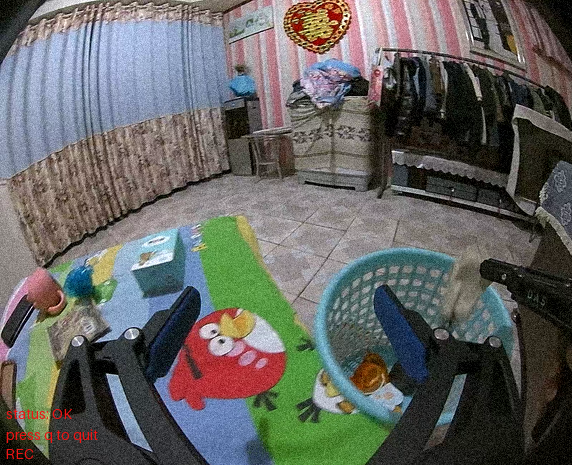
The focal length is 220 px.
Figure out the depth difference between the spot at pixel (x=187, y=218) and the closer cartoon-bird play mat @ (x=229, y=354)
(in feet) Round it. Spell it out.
five feet
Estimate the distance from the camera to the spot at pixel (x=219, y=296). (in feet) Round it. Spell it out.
one foot
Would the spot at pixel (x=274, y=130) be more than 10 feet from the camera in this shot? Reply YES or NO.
NO
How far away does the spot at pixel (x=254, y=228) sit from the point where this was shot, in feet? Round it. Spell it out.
five feet
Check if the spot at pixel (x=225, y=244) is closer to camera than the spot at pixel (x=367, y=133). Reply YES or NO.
YES
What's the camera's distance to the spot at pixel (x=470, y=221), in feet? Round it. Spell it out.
four feet
